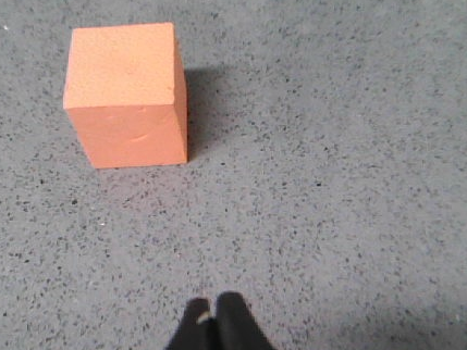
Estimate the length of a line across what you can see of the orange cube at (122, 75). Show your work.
Actual size: about 8.2 cm
Edges: (120, 26), (128, 165)
Size in pixels = sqrt((128 - 120)^2 + (165 - 26)^2) = 139 px
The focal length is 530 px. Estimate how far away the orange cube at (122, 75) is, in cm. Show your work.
Depth = focal length * actual size / size in pixels = 530 * 8.2 / 139 = 31.3 cm
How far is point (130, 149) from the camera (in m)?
0.319
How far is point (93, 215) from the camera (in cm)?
32.2
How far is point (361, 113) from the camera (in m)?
0.345
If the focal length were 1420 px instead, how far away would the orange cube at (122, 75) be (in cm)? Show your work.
Depth = focal length * actual size / size in pixels = 1420 * 8.2 / 139 = 83.8 cm
